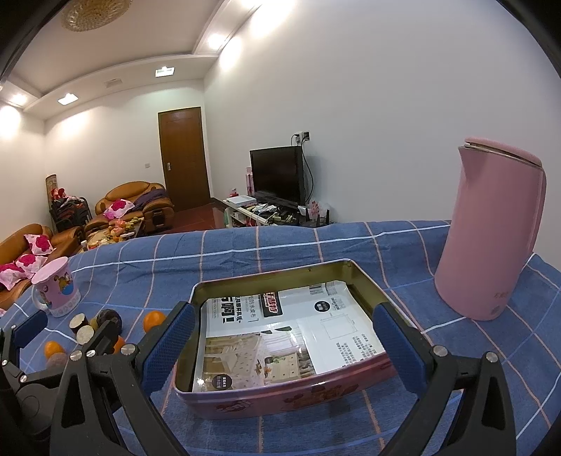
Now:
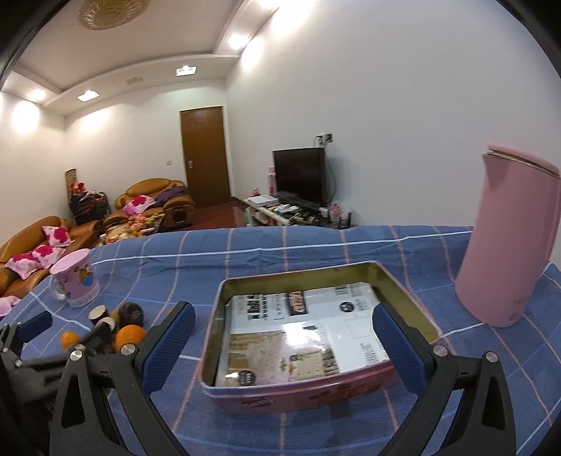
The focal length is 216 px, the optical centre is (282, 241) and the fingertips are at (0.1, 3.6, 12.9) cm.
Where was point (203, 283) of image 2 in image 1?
[178, 288]
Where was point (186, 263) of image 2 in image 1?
[161, 268]
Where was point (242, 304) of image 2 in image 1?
[216, 307]
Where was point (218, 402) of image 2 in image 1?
[195, 408]
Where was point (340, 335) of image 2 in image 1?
[316, 335]
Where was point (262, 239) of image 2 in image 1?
[235, 241]
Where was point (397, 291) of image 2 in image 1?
[372, 288]
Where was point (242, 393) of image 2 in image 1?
[219, 397]
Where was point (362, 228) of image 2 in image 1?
[337, 226]
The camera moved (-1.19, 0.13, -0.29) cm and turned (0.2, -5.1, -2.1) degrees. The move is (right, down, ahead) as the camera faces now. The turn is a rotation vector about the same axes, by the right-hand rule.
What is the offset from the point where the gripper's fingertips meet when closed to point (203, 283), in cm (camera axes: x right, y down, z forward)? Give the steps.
In image 1: (178, 288)
Lens distortion: too large to triangulate
Depth by eye ≈ 30.6 cm
Right of the camera ≈ -12.0 cm
Down from the camera ≈ 6.4 cm
Offset = (right, down, depth) − fingertips = (-12.0, 6.4, 30.6) − (0.1, 3.6, 12.9) = (-12.1, 2.8, 17.7) cm
Between the fingers? no
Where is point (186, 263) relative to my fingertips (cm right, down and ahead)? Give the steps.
In image 1: (161, 268)
Lens distortion: too large to triangulate
Depth by eye ≈ 32.6 cm
Right of the camera ≈ -15.6 cm
Down from the camera ≈ 3.6 cm
Offset = (right, down, depth) − fingertips = (-15.6, 3.6, 32.6) − (0.1, 3.6, 12.9) = (-15.7, 0.0, 19.7) cm
Between the fingers? no
